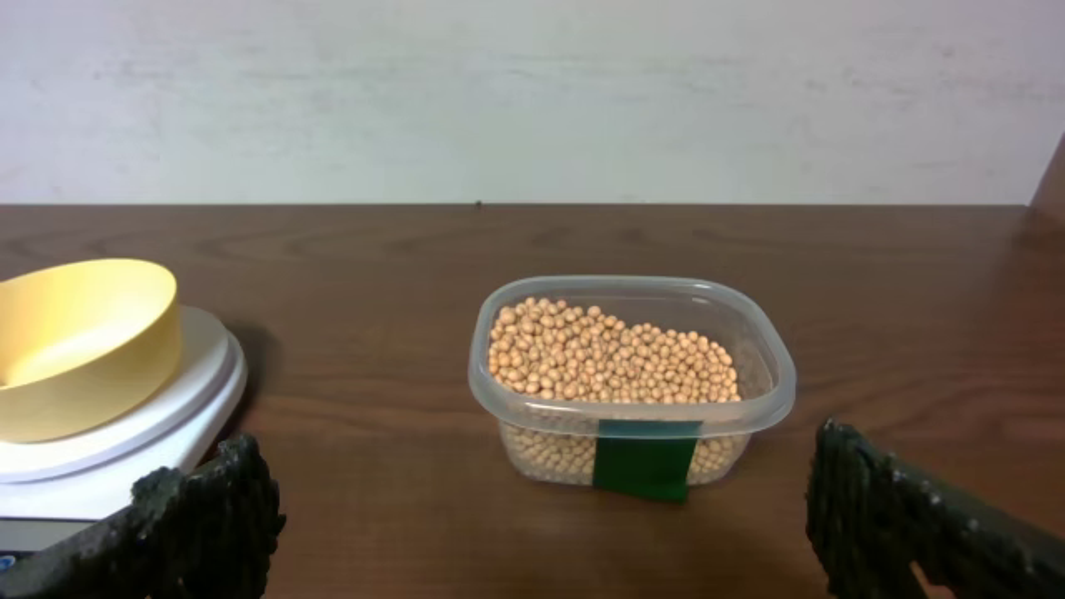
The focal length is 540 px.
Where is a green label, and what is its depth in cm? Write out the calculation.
Location: (641, 465)
Edge pixels: (595, 451), (690, 462)
Size in the image = √((690 - 595)² + (462 - 451)²) = 96 px
Actual size ≈ 4.6 cm
Distance from the camera = focal length · actual size / size in the image = 540 · 4.6 / 96 = 25.9 cm
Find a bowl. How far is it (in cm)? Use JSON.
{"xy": [90, 325], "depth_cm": 32.8}
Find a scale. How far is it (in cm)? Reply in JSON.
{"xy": [69, 476], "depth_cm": 26.6}
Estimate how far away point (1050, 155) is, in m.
0.592
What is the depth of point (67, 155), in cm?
58.4
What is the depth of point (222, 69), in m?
0.538
